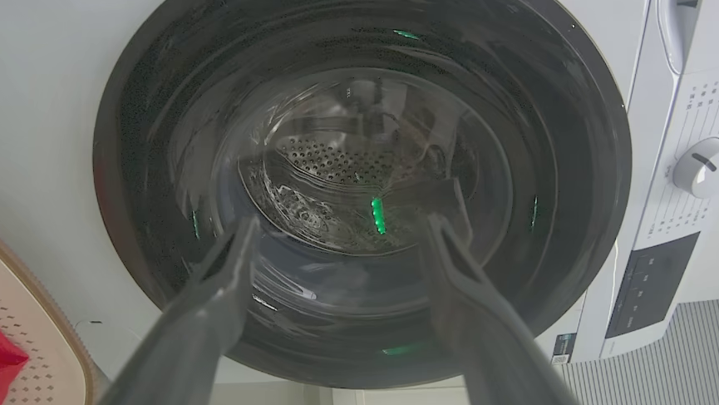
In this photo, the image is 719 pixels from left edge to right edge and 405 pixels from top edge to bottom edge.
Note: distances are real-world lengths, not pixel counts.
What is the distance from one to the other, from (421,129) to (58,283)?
50.9 cm

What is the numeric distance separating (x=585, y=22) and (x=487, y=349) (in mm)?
344

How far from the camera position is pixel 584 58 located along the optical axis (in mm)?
311

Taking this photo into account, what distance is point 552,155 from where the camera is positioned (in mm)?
362

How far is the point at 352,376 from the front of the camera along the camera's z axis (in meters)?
0.521

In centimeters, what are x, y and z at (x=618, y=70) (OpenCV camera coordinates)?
(21.8, -11.2, 34.6)

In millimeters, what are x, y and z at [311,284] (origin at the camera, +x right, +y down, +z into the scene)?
(-62, 105, 516)

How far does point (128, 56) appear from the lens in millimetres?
312

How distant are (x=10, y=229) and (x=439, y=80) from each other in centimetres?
52.8

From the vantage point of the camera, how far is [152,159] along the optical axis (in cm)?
37.2

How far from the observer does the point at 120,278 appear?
0.506 m

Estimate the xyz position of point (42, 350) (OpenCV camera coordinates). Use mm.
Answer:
(-367, 172, 448)

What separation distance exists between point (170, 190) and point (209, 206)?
0.042 meters

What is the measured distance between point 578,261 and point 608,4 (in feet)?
0.775

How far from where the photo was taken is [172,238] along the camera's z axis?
0.425 m

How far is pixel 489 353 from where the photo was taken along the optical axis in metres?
0.069

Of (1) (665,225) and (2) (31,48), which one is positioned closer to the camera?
(2) (31,48)

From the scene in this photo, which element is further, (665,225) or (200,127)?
(665,225)

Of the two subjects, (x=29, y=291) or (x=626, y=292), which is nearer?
(x=29, y=291)

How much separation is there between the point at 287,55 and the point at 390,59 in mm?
84

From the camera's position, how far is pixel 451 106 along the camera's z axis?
368mm
